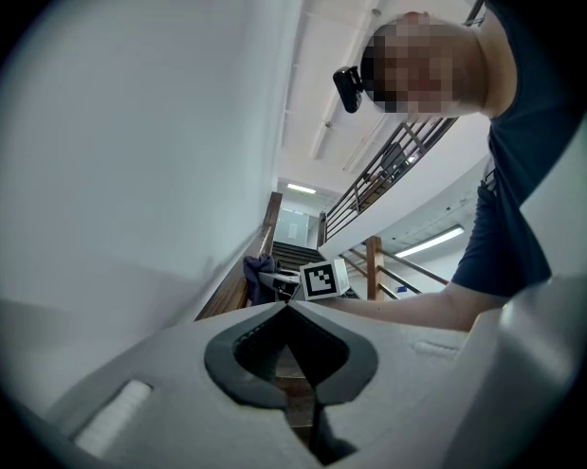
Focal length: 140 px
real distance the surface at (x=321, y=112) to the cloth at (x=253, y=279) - 4.5 meters.
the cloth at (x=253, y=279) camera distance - 0.3 meters.
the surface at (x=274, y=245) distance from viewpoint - 3.0 meters.
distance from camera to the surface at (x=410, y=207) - 1.2 meters.
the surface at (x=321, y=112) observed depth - 3.2 meters.
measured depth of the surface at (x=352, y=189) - 2.8 meters.
